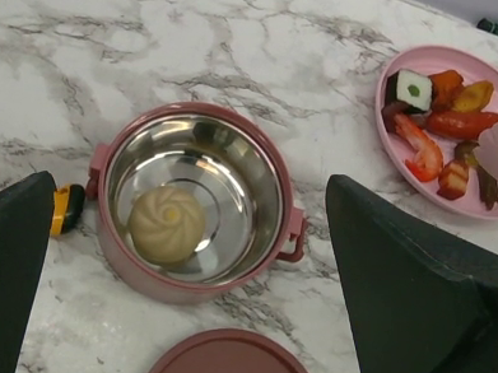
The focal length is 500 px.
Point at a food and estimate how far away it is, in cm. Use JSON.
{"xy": [166, 219], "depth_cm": 37.2}
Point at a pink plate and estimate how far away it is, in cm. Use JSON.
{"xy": [429, 59], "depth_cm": 55.6}
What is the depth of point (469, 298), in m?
0.07
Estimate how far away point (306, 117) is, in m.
0.50
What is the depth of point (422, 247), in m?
0.09
